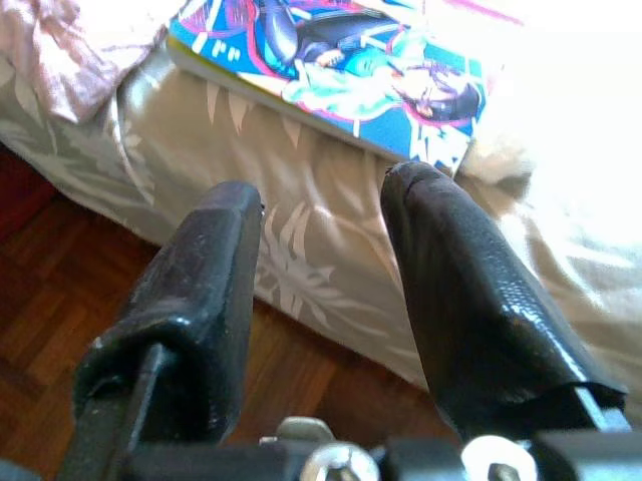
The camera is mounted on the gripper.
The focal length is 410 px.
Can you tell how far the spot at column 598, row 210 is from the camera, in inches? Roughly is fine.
around 9 inches
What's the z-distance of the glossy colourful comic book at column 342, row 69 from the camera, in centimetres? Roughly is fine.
around 27 centimetres
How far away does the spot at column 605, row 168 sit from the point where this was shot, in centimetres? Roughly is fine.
around 25 centimetres
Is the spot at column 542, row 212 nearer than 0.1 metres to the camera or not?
no
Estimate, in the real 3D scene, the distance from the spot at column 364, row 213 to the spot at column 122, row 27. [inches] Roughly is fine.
around 9 inches
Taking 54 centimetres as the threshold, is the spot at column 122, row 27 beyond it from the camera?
no
